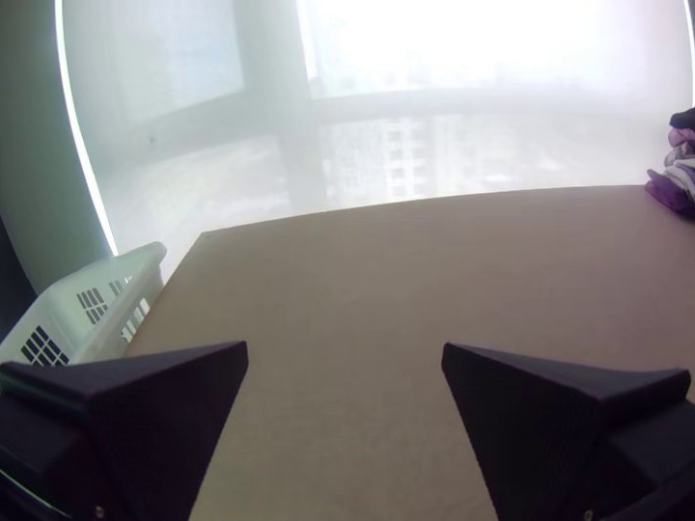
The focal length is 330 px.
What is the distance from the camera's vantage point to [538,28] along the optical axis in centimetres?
51.7

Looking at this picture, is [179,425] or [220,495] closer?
[179,425]

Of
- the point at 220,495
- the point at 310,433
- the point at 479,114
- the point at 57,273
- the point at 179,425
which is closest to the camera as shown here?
the point at 179,425

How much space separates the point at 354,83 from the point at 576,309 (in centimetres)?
56.1

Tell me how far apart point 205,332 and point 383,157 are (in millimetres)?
512

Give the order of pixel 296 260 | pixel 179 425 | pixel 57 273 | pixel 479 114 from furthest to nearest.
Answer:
1. pixel 57 273
2. pixel 479 114
3. pixel 296 260
4. pixel 179 425

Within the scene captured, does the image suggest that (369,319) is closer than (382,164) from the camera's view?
Yes

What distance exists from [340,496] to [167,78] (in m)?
0.778

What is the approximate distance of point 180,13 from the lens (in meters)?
0.495

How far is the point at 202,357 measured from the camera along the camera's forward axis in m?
0.076

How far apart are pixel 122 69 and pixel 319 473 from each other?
2.764 feet

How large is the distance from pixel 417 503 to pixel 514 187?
722 mm

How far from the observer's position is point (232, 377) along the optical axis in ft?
0.307

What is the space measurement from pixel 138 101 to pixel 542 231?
33.05 inches

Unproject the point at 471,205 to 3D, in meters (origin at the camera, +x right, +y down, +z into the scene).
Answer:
(0.207, -0.092, 0.526)

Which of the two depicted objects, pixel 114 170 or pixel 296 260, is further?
pixel 114 170

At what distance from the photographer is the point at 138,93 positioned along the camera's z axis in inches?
22.67

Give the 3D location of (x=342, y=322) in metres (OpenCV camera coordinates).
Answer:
(-0.005, 0.061, 0.322)

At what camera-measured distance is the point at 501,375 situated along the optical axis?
73mm

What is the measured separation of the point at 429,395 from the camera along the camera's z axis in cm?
23.3

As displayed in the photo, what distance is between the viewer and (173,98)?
59.4cm

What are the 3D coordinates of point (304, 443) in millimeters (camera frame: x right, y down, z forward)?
(-30, 130, 210)

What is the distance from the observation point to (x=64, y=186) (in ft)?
2.200
